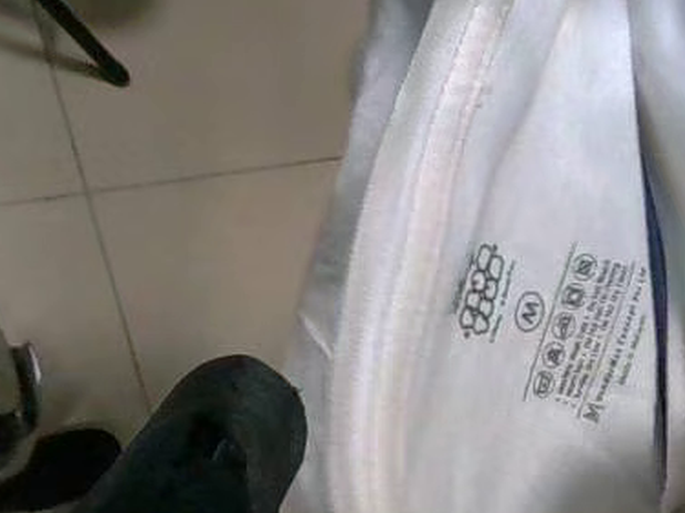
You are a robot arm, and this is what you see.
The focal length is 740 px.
1. How far away does point (92, 316) sit from the point where this was shot?
[A] 53 centimeters
[B] 35 centimeters
[C] 80 centimeters
[D] 121 centimeters
C
2. Give me the range from the camera to point (552, 404).
[A] 7 centimeters
[B] 12 centimeters
B
3. Please tell me the depth of point (674, 340) as seen from the camera.
[A] 7 centimeters
[B] 13 centimeters
B
4. How much distance lies between point (505, 66) and point (92, 316), point to point?
[A] 74 centimeters
[B] 142 centimeters
[C] 39 centimeters
A
5. Range to point (640, 192)?
[A] 4 centimeters
[B] 2 centimeters
[C] 7 centimeters
[D] 14 centimeters
D
